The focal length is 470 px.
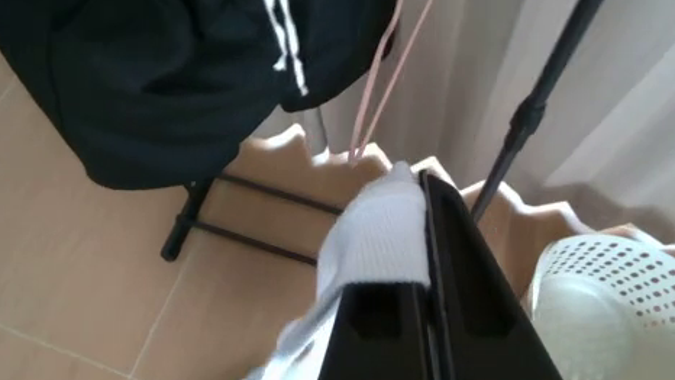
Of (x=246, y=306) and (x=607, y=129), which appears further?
(x=246, y=306)

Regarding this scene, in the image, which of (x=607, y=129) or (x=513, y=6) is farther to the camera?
(x=607, y=129)

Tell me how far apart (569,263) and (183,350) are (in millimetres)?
1059

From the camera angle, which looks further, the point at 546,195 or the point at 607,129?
the point at 546,195

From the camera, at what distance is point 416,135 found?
1281mm

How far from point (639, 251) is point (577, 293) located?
0.830 ft

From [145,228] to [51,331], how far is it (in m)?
0.368

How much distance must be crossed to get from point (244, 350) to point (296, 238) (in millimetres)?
346

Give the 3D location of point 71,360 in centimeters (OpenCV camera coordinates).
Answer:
(-71.7, 46.3, 131.3)

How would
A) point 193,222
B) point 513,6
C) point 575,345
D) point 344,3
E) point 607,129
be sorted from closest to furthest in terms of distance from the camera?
point 344,3
point 513,6
point 607,129
point 575,345
point 193,222

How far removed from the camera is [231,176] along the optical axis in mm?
1516

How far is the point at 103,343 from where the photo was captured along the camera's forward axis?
4.357 feet

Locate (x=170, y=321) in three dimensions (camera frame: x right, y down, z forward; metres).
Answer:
(-0.464, 0.368, 1.343)

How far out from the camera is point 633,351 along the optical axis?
112.7cm

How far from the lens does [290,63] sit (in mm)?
634

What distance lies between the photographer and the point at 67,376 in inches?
50.98

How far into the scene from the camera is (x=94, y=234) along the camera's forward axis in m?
1.471

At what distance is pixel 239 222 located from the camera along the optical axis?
1465 millimetres

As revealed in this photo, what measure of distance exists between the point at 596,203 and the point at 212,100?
1.090 m

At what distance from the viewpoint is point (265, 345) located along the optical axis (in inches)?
50.85

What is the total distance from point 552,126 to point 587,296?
0.515 m

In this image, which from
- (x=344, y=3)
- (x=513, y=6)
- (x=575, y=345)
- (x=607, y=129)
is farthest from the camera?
(x=575, y=345)

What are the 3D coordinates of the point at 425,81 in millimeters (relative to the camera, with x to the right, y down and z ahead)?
(204, -247, 1085)
